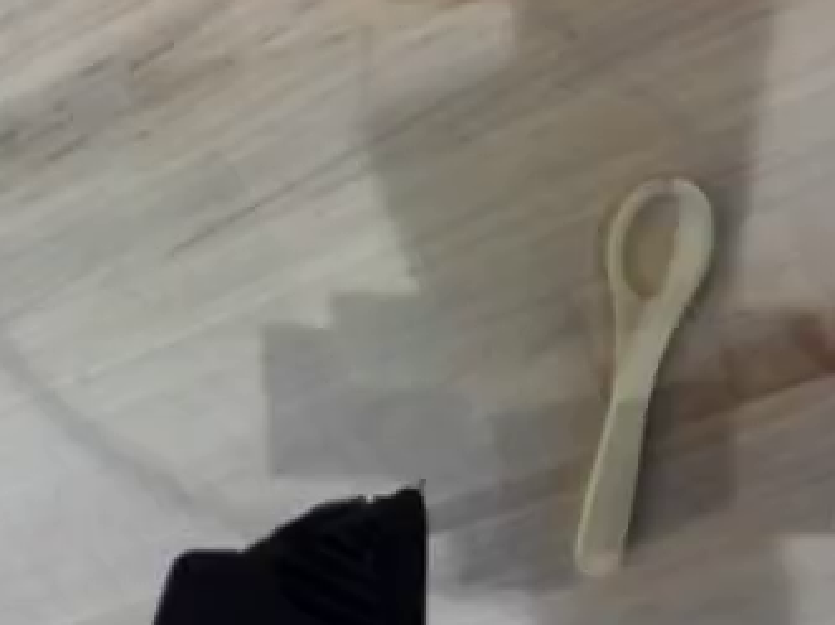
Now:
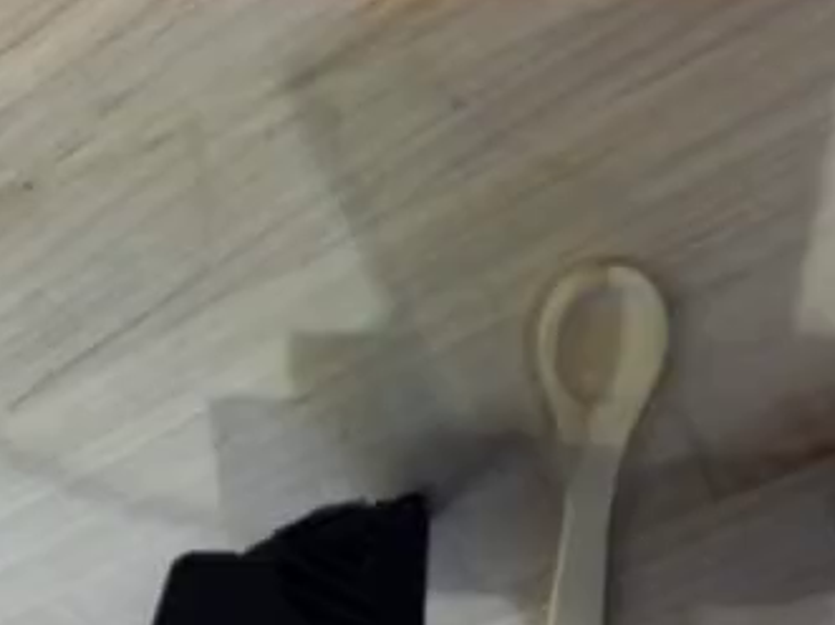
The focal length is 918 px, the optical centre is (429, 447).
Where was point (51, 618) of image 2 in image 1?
[161, 455]
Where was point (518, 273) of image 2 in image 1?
[601, 180]
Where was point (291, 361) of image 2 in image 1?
[408, 240]
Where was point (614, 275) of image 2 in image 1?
[676, 189]
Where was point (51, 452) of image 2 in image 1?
[197, 296]
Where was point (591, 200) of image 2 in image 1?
[665, 125]
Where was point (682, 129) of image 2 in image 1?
[740, 76]
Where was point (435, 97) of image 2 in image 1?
[557, 28]
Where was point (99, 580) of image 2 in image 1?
[210, 422]
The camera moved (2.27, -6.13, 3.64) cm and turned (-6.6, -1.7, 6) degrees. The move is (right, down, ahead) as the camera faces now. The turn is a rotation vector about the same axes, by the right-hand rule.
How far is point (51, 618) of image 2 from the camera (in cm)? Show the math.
Same point in image 1: (161, 455)
Lens distortion: small
With the camera's turn undone = (161, 455) rotated by (6.6, 1.7, -6) degrees = (186, 376)
Disparity in y = 376 - 618 = -242 px
Pixels from centre = 376 - 447 = -71 px
Depth = (focal length * move down - pixels from centre * move ahead) / disparity = (918 * (-6.13) - (-71) * 3.64) / (-242) = (-5627.34 - (-258.44)) / (-242) = -5368.9 / (-242) = 22.2 cm
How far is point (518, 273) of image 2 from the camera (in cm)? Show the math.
Same point in image 1: (601, 180)
Lens distortion: small
With the camera's turn undone = (601, 180) rotated by (6.6, 1.7, -6) degrees = (601, 40)
Disparity in y = 40 - 273 = -233 px
Pixels from centre = 40 - 447 = -407 px
Depth = (focal length * move down - pixels from centre * move ahead) / disparity = (918 * (-6.13) - (-407) * 3.64) / (-233) = (-5627.34 - (-1481.48)) / (-233) = -4145.86 / (-233) = 17.8 cm
